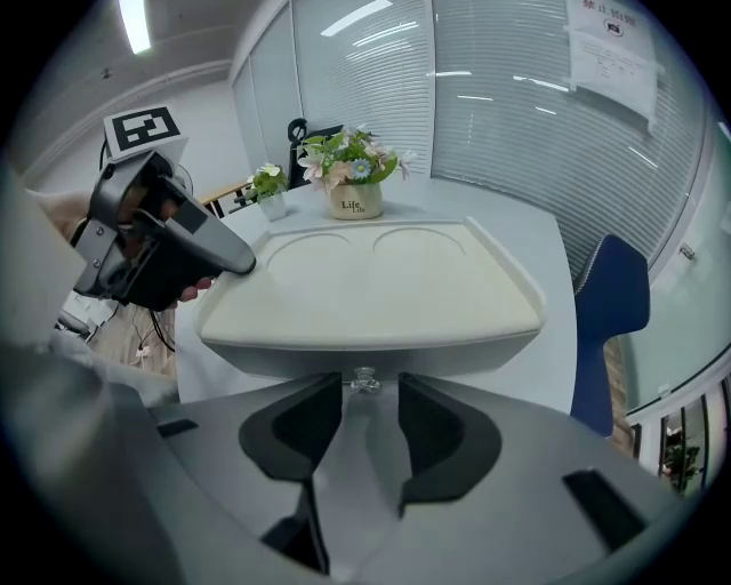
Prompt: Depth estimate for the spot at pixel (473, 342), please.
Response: About 0.084 m from the camera.

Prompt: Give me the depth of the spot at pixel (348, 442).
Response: That's 0.097 m.

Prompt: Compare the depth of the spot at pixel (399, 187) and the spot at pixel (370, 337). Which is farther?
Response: The spot at pixel (399, 187).

